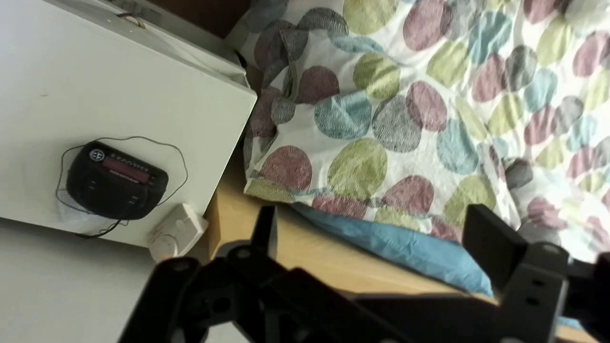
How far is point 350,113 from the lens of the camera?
2.920ft

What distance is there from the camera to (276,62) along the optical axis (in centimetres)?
100.1

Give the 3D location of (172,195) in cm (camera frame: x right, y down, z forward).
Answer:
(-24.6, 4.0, 63.9)

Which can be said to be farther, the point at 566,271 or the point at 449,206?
the point at 449,206

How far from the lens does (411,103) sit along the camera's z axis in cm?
100.1

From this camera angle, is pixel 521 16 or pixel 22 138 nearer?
pixel 22 138

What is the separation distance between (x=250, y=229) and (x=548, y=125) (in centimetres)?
142.6

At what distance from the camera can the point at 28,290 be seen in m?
0.502

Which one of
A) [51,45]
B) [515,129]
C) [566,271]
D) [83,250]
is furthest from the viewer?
[515,129]

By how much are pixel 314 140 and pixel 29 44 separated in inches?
21.19

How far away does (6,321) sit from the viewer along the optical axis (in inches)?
17.99

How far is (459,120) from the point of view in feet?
3.641

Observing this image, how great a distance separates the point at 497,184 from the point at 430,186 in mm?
342

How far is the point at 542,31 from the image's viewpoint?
1.275 meters

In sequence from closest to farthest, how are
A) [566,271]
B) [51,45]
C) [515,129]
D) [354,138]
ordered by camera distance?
[566,271]
[51,45]
[354,138]
[515,129]

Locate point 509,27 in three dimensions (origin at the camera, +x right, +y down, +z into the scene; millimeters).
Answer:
(708, -515, 1229)

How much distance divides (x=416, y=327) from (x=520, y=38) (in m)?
1.494

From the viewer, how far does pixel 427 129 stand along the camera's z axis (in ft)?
3.295

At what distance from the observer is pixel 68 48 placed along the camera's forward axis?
1.616 ft

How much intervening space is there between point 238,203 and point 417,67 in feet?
2.506

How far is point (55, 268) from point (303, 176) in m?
0.458

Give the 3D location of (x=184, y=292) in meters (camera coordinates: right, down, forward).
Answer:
(-0.034, 0.033, 0.096)

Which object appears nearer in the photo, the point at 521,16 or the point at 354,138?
the point at 354,138
